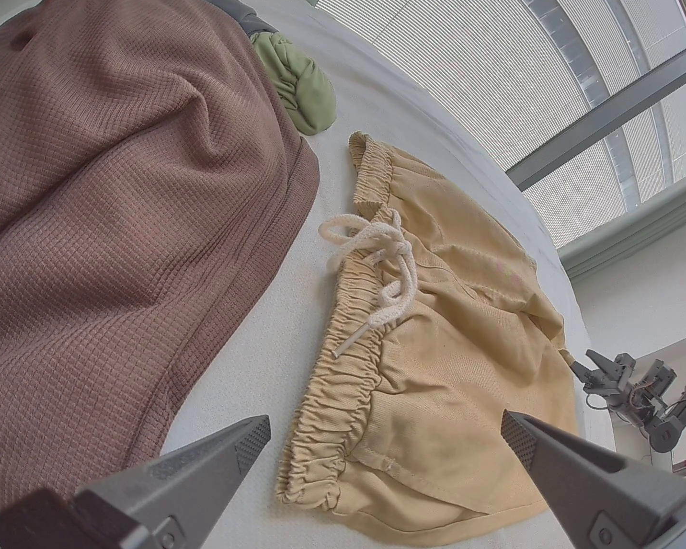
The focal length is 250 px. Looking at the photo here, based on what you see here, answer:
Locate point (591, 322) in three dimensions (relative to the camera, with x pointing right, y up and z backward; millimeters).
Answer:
(1816, -324, -1248)

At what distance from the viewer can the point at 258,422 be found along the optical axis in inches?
3.17

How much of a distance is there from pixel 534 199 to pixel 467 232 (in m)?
1.456

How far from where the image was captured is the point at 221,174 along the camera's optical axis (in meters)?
0.119

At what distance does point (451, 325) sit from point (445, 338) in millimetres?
15

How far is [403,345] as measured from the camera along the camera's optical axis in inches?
5.18

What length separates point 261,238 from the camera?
139 millimetres

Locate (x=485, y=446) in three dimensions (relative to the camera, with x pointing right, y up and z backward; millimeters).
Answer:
(93, -117, -126)

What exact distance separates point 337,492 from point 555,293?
2.553 ft

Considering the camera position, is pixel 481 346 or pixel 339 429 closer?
pixel 339 429

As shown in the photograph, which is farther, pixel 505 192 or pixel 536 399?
pixel 505 192

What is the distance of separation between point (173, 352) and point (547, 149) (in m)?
1.651

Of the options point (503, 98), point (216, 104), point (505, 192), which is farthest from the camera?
point (503, 98)

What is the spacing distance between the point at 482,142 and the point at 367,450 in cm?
150.3

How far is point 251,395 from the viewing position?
0.104 m

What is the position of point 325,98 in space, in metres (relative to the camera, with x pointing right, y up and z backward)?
(-0.022, 0.172, -0.217)

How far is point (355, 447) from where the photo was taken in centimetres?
9.7

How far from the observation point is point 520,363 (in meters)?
0.212

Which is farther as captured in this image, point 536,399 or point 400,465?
point 536,399

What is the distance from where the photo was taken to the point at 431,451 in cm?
10.4

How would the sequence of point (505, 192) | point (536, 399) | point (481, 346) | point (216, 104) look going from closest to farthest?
point (216, 104) < point (481, 346) < point (536, 399) < point (505, 192)

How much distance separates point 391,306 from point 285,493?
3.83 inches

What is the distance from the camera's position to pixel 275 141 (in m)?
0.159
